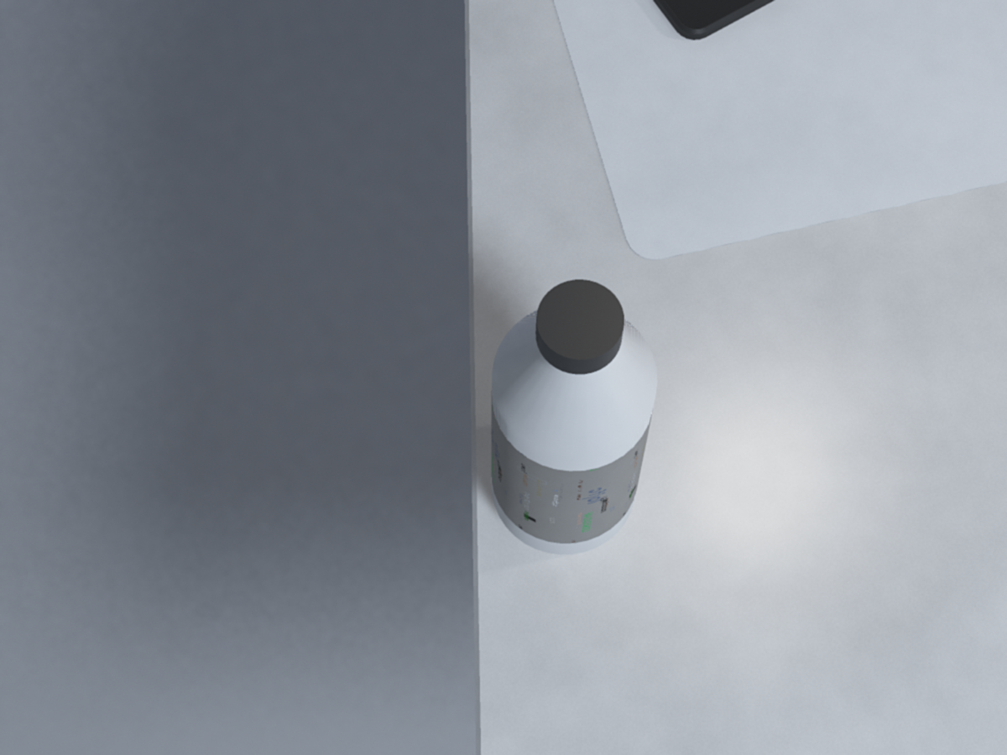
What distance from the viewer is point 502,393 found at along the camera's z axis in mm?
725

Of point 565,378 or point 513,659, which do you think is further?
point 513,659

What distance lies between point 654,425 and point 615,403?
143mm

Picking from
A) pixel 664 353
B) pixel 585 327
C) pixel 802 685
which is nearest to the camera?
pixel 585 327

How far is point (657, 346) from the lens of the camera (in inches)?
34.10

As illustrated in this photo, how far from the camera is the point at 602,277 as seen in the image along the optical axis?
87.9 centimetres

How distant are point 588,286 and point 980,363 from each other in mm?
248

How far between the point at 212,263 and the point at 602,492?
3.479 ft

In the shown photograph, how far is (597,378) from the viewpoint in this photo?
70.0cm

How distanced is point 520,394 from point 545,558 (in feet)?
0.434

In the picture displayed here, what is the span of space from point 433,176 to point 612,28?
2.920 feet

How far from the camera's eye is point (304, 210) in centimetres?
179.6

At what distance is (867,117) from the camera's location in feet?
2.983

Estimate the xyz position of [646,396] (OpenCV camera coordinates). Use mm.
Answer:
(51, 7, 725)

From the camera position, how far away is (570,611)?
2.692 feet

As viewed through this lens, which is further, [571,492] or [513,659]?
[513,659]

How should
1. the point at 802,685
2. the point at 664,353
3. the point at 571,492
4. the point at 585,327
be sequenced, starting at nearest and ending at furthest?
the point at 585,327 → the point at 571,492 → the point at 802,685 → the point at 664,353

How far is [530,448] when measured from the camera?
728 mm

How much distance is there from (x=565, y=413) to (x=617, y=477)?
60mm

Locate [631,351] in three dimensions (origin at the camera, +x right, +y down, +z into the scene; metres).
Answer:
(0.045, -0.009, 0.714)

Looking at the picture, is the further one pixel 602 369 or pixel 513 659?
pixel 513 659

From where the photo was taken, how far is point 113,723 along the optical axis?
1616mm

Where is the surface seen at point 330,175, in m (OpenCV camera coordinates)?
(-0.155, -0.181, 1.809)
